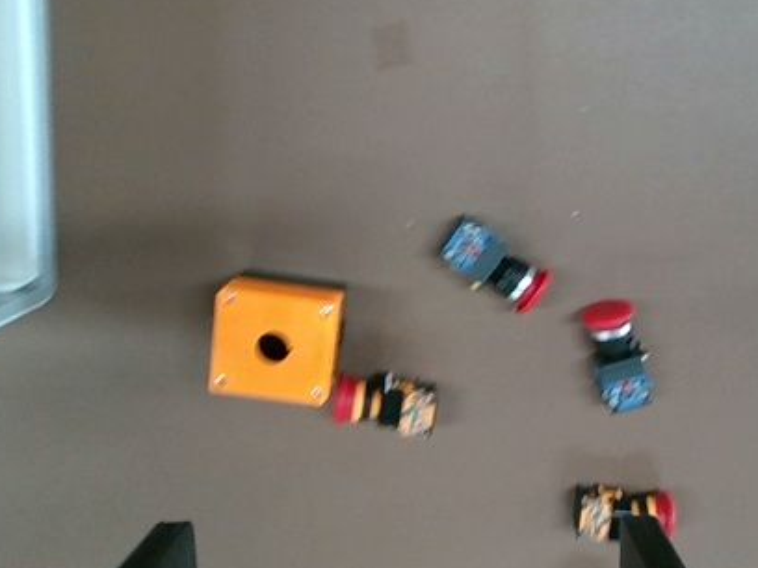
**Question:** how far ahead of the gripper tips is the orange box near (275, 329) along its axis
Round it.
**Answer:** 30 cm

**Question:** hmm, the orange box near (275, 329)... left of my hand or right?
**Answer:** left

